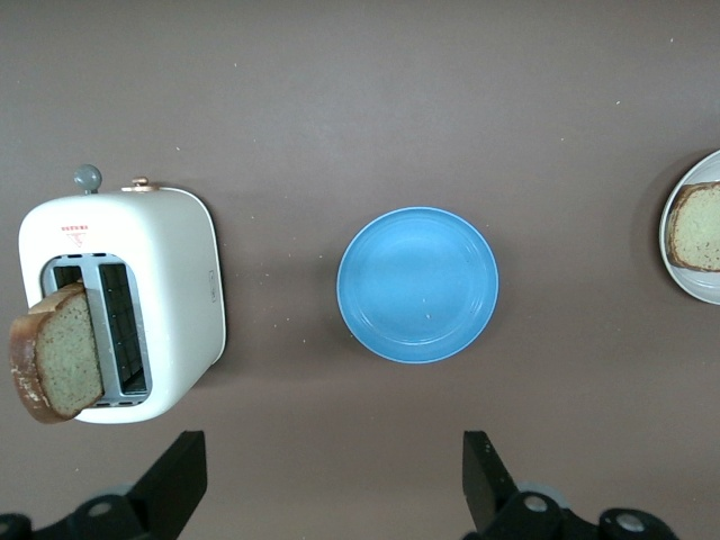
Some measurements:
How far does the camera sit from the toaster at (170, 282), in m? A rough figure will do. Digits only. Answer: 0.41
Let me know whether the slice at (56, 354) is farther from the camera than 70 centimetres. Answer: No
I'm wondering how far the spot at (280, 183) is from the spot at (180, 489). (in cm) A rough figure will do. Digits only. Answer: 44
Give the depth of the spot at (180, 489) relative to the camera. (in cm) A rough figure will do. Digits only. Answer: 13
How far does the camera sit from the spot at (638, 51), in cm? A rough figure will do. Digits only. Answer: 50
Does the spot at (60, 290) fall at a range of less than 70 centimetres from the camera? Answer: Yes
